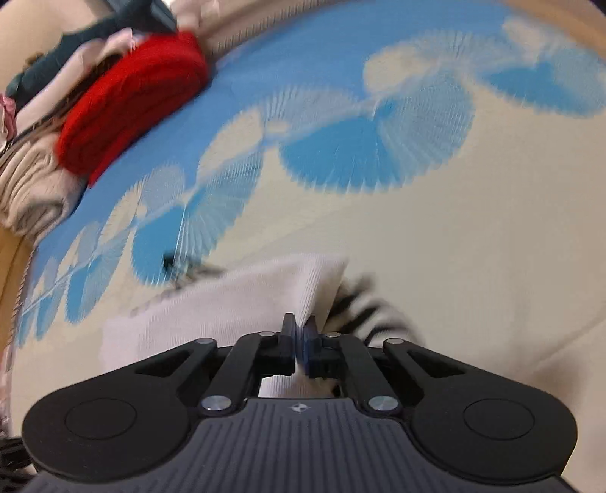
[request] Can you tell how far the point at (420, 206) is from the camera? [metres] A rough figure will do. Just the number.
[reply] 0.23
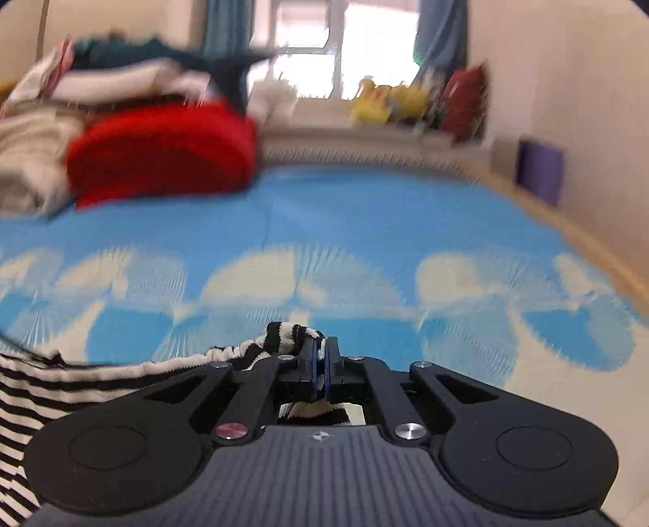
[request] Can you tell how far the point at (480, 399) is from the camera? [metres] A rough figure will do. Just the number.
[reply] 0.07
